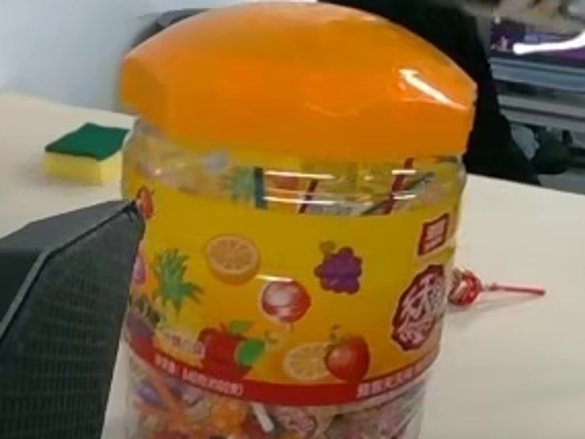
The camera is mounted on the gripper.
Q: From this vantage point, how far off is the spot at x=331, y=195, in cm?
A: about 26.3 cm
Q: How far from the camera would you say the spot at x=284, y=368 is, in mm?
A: about 285 mm
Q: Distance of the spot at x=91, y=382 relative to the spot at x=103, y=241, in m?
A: about 0.015 m
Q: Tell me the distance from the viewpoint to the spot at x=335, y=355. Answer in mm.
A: about 283 mm
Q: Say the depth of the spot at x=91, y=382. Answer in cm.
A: about 8.6 cm
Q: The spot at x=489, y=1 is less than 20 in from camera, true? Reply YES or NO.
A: YES
